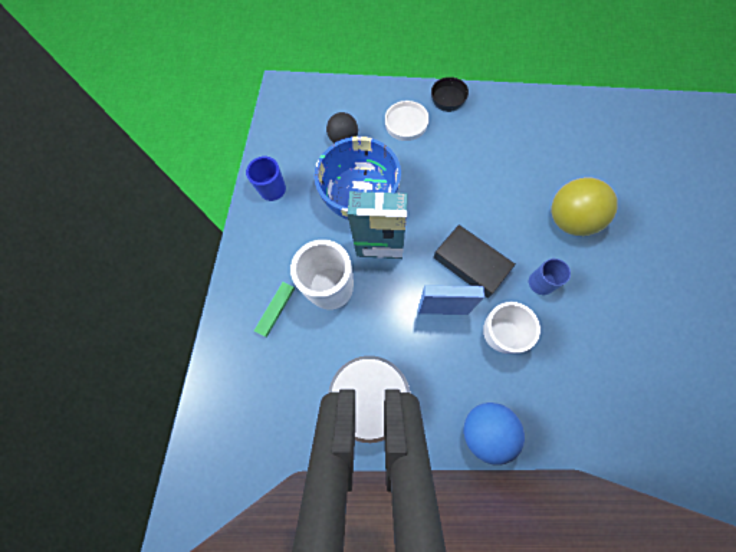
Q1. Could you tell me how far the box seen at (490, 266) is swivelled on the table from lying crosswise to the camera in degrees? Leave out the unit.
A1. 41

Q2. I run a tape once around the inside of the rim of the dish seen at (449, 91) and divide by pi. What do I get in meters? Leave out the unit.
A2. 0.049

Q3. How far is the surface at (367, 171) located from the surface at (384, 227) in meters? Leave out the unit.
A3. 0.144

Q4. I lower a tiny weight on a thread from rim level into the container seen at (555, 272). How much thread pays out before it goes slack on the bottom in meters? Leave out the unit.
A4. 0.037

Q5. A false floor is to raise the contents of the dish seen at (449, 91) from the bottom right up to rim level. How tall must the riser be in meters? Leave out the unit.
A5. 0.012

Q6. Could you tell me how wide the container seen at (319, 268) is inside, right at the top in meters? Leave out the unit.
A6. 0.052

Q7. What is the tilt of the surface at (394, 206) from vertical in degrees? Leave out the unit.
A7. 90

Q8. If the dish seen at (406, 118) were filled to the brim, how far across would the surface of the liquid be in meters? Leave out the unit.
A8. 0.056

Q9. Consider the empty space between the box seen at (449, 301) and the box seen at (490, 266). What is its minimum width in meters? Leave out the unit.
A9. 0.022

